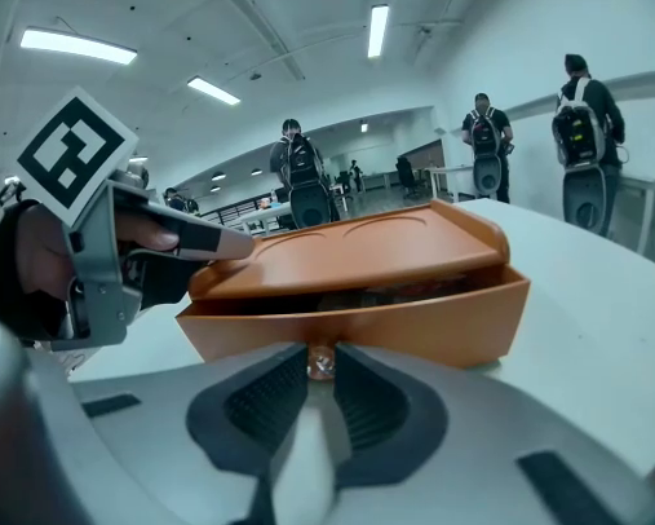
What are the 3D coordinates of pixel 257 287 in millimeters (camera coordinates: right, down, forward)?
(-50, 18, 135)

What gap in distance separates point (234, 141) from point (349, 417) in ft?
17.002

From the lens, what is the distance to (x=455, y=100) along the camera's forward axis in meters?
2.482

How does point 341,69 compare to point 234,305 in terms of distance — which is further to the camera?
point 341,69

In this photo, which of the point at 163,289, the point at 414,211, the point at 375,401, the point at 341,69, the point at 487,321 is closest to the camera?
the point at 375,401

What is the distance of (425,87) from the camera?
2.955m

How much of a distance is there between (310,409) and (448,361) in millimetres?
97

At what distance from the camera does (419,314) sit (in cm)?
10.4

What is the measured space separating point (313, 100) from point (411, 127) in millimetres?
2537

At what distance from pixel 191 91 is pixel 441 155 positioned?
5650 mm

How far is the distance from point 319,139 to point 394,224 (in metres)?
5.120

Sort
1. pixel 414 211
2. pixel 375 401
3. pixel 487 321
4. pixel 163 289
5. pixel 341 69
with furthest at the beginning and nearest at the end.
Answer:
pixel 341 69, pixel 414 211, pixel 163 289, pixel 487 321, pixel 375 401

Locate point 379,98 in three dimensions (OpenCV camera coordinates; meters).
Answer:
(1.103, -3.392, 3.219)

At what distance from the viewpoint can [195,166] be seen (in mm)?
4054

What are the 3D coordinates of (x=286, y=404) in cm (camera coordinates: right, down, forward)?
(-2.2, 7.6, 9.1)

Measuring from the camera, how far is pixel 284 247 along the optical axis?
209mm

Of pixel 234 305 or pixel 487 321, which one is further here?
pixel 234 305

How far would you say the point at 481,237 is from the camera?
0.109 metres

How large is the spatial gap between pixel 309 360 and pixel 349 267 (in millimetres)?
64

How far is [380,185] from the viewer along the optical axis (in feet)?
16.503

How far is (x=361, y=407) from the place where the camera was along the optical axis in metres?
0.085

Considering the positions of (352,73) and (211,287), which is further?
(352,73)

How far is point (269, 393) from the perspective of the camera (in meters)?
0.078
